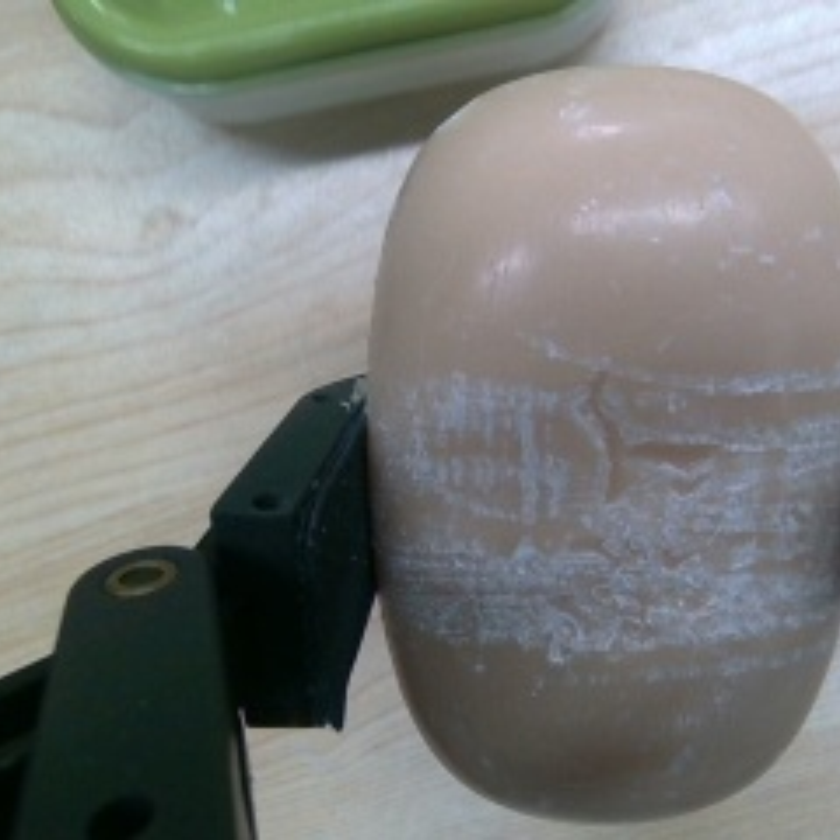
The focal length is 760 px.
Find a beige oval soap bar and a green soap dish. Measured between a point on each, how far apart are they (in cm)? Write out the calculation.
Beige oval soap bar: pixel (621, 372), depth ≈ 6.9 cm
Green soap dish: pixel (246, 61), depth ≈ 11.5 cm
Gap in the image plane ≈ 7.2 cm
Depth gap = 11.5 − 6.9 = 4.6 cm
Total distance = √(gap in the image plane² + depth gap²) = √(7.2² + 4.6²) = 8.5 cm
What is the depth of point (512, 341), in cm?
6.9
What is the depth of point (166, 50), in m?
0.113
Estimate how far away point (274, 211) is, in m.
0.150
